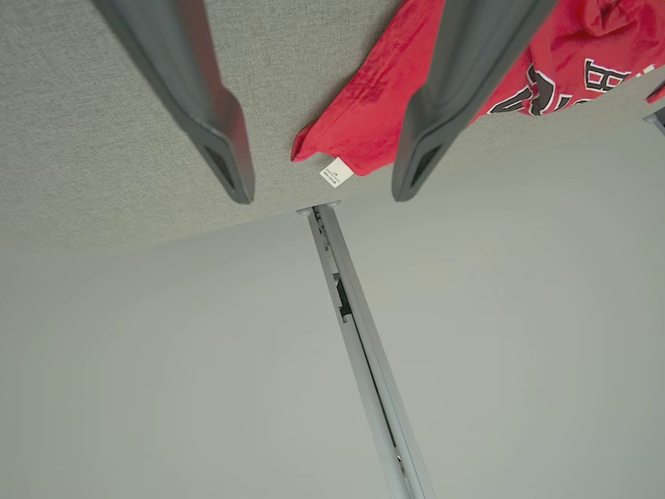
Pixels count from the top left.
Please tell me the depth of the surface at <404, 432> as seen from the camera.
0.661m
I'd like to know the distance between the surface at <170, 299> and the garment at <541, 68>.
0.724m
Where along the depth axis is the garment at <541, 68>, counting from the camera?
0.257m
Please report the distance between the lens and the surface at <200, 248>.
0.757m
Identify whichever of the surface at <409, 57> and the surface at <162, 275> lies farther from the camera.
The surface at <162, 275>
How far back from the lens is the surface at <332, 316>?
0.727m
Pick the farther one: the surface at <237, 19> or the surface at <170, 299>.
The surface at <170, 299>
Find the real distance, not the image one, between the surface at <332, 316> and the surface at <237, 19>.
0.599m
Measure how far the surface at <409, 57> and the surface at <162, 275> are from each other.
0.674m
